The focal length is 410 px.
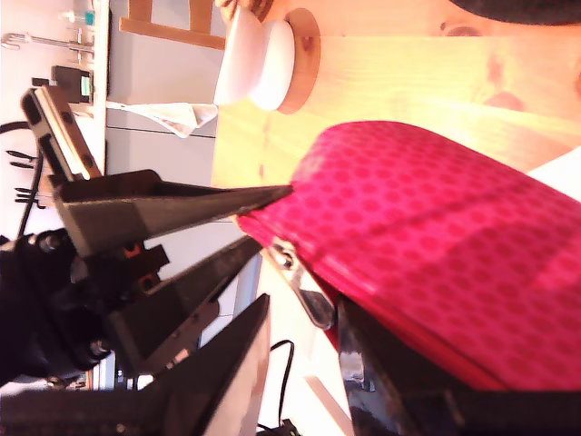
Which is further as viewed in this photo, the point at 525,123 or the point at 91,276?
the point at 525,123

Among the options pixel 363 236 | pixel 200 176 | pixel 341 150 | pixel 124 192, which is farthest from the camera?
pixel 200 176

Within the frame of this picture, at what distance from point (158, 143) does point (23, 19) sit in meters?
0.78

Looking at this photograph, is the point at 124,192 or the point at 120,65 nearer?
the point at 124,192

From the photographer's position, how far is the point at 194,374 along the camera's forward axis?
0.08m

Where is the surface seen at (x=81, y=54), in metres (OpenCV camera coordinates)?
(-1.036, -0.800, 1.986)

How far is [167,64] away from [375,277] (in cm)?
222.0

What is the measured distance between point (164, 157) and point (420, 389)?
2283 millimetres

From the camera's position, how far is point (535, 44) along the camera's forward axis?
26.2 centimetres

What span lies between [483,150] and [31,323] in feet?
0.95

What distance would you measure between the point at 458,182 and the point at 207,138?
88.07 inches

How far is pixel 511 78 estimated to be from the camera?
0.28 meters

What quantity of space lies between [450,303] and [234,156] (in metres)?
0.69

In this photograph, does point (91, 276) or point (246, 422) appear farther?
point (91, 276)

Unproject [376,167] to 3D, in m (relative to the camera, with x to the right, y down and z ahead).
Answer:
(0.029, -0.019, 0.149)

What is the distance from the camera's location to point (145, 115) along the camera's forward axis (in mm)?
2074

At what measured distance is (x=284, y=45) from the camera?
1.801 ft

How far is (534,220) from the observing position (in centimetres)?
13.0

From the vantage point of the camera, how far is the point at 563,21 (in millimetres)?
235

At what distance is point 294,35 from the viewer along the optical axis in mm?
557

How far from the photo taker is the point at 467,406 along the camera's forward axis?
0.06m

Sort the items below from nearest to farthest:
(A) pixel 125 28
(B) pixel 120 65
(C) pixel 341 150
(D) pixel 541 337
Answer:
(D) pixel 541 337
(C) pixel 341 150
(A) pixel 125 28
(B) pixel 120 65

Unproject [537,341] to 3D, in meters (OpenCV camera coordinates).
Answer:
(0.060, 0.030, 0.103)
